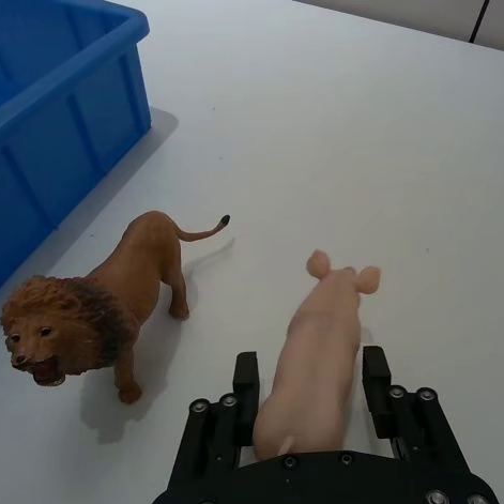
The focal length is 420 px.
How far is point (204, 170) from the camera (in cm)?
26.3
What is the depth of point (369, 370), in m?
0.156
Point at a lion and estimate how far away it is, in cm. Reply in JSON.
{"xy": [109, 301], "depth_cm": 13.8}
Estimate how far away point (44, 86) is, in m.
0.187
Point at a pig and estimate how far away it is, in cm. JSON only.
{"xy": [322, 333], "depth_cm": 15.8}
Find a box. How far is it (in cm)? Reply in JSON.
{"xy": [56, 107], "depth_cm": 19.6}
